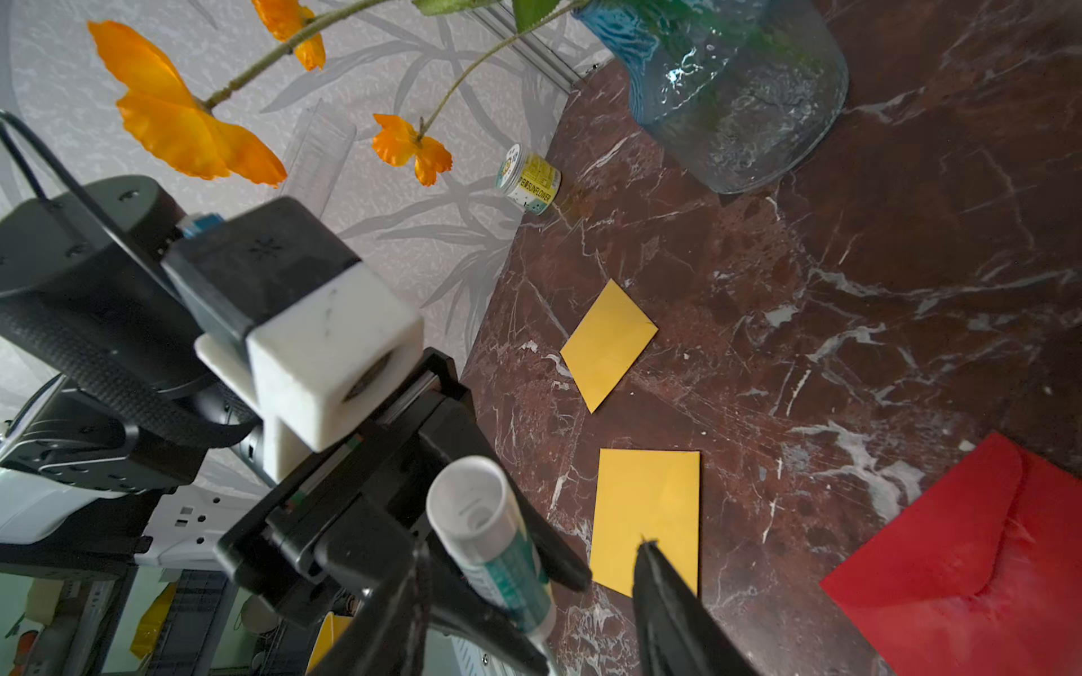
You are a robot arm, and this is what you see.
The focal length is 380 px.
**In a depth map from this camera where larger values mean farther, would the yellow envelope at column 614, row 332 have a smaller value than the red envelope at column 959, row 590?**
no

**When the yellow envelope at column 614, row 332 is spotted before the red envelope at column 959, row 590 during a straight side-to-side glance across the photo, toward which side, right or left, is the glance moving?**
right

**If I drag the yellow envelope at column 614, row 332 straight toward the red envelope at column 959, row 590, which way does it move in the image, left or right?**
right

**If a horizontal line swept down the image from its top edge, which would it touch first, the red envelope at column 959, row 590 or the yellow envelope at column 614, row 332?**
the yellow envelope

